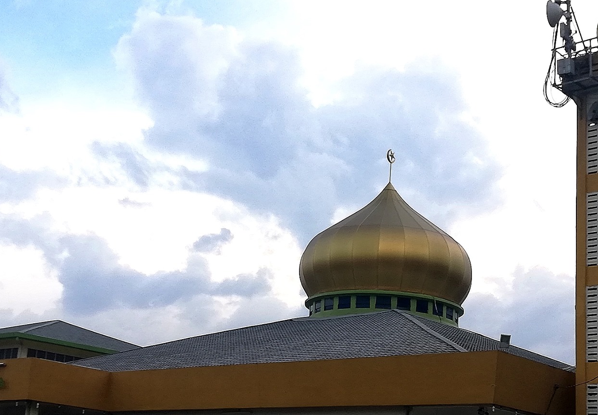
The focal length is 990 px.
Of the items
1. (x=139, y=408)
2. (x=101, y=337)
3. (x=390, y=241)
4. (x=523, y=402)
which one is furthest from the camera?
(x=101, y=337)

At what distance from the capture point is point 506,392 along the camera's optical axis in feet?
63.2

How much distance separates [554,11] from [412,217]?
932 cm

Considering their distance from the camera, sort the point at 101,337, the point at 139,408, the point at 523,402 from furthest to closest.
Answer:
the point at 101,337 → the point at 139,408 → the point at 523,402

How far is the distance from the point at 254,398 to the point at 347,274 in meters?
8.09

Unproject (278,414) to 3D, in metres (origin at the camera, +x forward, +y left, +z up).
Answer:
(22.05, 0.47, -4.65)

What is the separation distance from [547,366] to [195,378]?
8.17 m

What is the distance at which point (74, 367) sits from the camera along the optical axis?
24.3m

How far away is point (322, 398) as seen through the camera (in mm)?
20967

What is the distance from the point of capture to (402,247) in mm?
28890

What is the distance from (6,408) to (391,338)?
37.5 ft

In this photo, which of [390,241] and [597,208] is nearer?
[597,208]

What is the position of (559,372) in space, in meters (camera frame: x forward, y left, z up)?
(21.31, -5.67, -3.57)

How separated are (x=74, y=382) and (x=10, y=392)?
4.96 feet

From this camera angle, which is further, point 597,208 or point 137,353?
point 137,353

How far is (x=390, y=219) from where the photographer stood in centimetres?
2973

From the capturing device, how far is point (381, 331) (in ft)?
79.4

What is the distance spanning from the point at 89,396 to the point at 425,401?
9392 mm

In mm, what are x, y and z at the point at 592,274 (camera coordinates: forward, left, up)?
(21007, -6264, -1433)

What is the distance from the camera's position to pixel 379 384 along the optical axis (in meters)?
20.2

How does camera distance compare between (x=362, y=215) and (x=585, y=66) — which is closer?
(x=585, y=66)

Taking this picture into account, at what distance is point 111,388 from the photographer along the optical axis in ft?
82.3

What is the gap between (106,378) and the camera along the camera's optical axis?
82.6 ft
